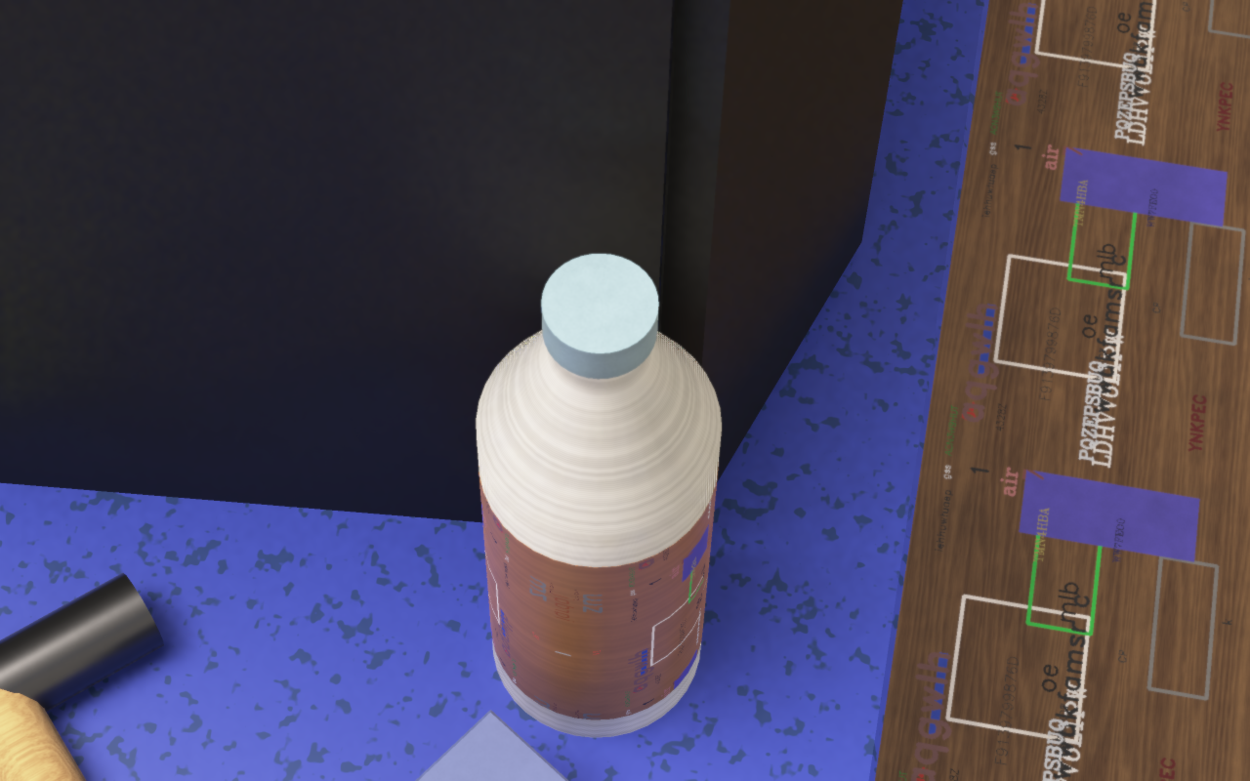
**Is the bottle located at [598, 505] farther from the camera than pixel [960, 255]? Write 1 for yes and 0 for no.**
0

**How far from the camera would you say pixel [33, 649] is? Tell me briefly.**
0.81m.

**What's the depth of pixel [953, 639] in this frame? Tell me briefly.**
1.67m.

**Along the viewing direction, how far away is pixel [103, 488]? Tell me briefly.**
Approximately 0.86m.

